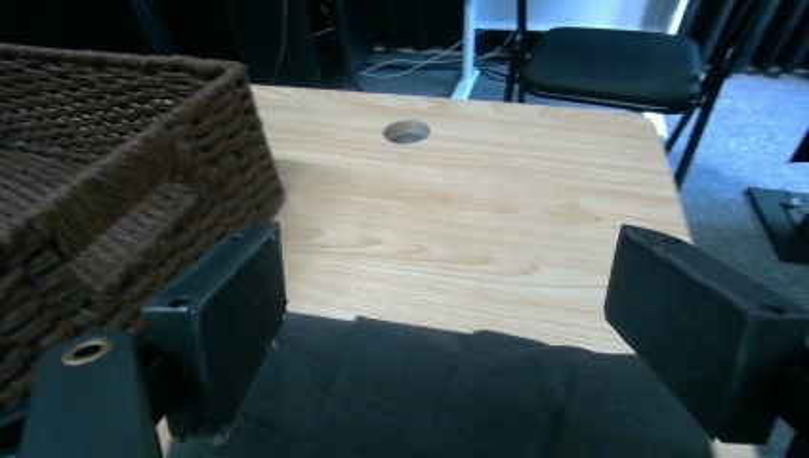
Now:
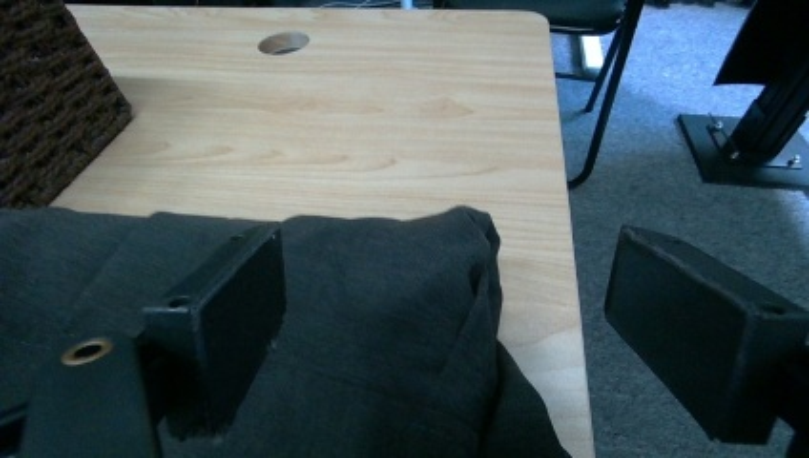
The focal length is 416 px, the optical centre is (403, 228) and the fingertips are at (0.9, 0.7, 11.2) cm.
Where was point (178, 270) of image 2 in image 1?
[393, 383]
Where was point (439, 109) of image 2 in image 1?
[569, 214]
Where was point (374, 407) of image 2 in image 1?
out of view
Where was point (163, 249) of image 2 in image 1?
[378, 361]
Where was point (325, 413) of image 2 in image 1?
out of view
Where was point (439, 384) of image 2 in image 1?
out of view
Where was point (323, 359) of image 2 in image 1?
out of view
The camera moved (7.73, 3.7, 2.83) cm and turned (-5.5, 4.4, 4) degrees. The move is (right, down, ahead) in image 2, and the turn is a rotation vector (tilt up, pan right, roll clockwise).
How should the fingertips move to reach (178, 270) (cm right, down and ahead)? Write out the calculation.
Match in image 1: (393, 383)
Lens distortion: small
With the camera's turn undone = (393, 383) rotated by (5.5, -4.4, -4) degrees = (371, 341)
Parallax in x = 371 - 178 = 193 px
Pixels from centre = 371 - 403 = -32 px
Depth = (focal length * move right - pixels from centre * move ahead) / parallax = (416 * 7.73 - (-32) * 2.83) / 193 = (3215.68 - (-90.56)) / 193 = 3306.24 / 193 = 17.1 cm
Right of the camera = (x - centre x) * depth / focal length = (178 - 403) * 17.1 / 416 = -9.2 cm
Down from the camera = (y - centre y) * depth / focal length = (270 - 228) * 17.1 / 416 = 1.7 cm
Offset = (right, down, depth) - fingertips = (-9.2, 1.7, 17.1) - (0.9, 0.7, 11.2) = (-10.1, 1.0, 5.9) cm
Between the fingers? no
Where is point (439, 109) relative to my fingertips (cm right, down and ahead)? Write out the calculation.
Match in image 1: (569, 214)
Lens distortion: small
With the camera's turn undone = (569, 214) rotated by (5.5, -4.4, -4) degrees = (532, 164)
Parallax in x = 532 - 439 = 93 px
Pixels from centre = 532 - 403 = 129 px
Depth = (focal length * move right - pixels from centre * move ahead) / parallax = (416 * 7.73 - 129 * 2.83) / 93 = (3215.68 - 365.07) / 93 = 2850.61 / 93 = 30.7 cm
Right of the camera = (x - centre x) * depth / focal length = (439 - 403) * 30.7 / 416 = 2.7 cm
Down from the camera = (y - centre y) * depth / focal length = (109 - 228) * 30.7 / 416 = -8.8 cm
Offset = (right, down, depth) - fingertips = (2.7, -8.8, 30.7) - (0.9, 0.7, 11.2) = (1.8, -9.5, 19.5) cm
Between the fingers? no
